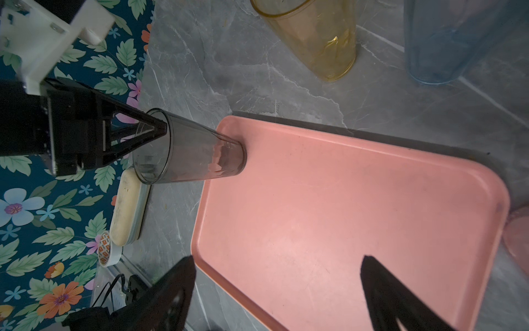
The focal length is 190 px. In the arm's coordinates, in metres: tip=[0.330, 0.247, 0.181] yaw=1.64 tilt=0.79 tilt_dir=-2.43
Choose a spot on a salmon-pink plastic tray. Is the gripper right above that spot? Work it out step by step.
Salmon-pink plastic tray: at (329, 199)
Where the gripper would land: (340, 221)
Offset right in the image ~ -0.013 m
Offset up in the image ~ 0.026 m
Image right, in the arm's axes = (cos(yaw), sin(yaw)) = (cos(1.64), sin(1.64)) = (-0.069, 0.998)
Image up, in the arm's axes = (-sin(yaw), cos(yaw)) = (-0.998, -0.069)
Move = offset right * image right + offset up * image up = -0.013 * (-0.069, 0.998) + 0.026 * (-0.998, -0.069) = (-0.025, -0.015) m
Goal = tip + move = (0.330, 0.247) + (-0.025, -0.015) = (0.305, 0.232) m
Length of the move = sqrt((-0.025)**2 + (-0.015)**2) = 0.029 m
Lined up (within 0.02 m)? 0.029 >= 0.02, so no
